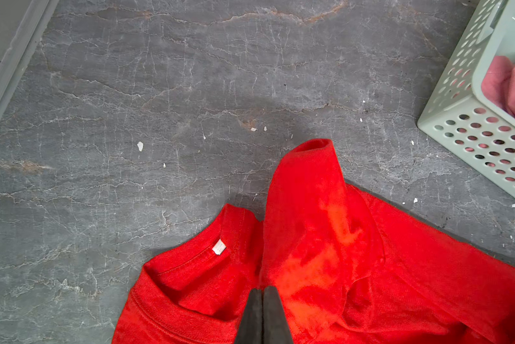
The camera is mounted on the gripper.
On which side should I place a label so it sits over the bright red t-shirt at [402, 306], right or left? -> Right
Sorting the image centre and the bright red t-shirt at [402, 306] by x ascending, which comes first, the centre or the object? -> The centre
